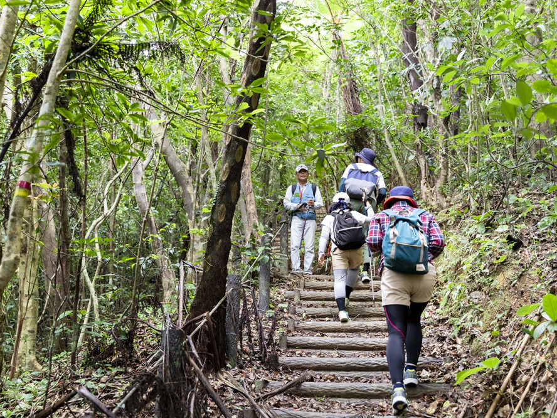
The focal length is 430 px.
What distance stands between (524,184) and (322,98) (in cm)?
988

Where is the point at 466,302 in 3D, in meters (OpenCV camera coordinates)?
(2.48, 1.23, 5.57)

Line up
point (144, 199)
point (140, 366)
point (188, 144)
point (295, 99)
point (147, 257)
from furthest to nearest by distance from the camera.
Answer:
point (295, 99), point (188, 144), point (144, 199), point (147, 257), point (140, 366)

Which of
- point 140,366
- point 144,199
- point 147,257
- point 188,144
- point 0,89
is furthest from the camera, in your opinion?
point 188,144

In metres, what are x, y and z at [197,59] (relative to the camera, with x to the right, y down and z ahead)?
(-1.55, -2.88, 8.27)

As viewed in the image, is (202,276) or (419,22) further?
(419,22)

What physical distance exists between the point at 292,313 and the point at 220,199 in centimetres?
305

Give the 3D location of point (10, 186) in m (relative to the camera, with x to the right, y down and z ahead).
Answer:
(-2.89, -0.24, 4.68)

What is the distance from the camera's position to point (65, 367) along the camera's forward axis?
4689 millimetres

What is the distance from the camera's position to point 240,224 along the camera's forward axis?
13.1m

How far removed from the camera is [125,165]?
5958 millimetres

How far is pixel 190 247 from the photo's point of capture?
8.00m

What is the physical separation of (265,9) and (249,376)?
3.79m

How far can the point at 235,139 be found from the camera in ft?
14.0

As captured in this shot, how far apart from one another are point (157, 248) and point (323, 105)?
891 centimetres

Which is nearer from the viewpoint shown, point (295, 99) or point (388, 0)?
point (388, 0)

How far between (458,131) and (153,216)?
699 cm

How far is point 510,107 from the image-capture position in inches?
66.1

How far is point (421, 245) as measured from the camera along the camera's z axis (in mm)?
3733

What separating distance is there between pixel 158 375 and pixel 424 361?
119 inches

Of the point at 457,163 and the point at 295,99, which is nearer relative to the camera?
the point at 457,163

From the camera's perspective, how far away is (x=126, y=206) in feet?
42.0

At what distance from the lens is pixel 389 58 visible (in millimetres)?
9491
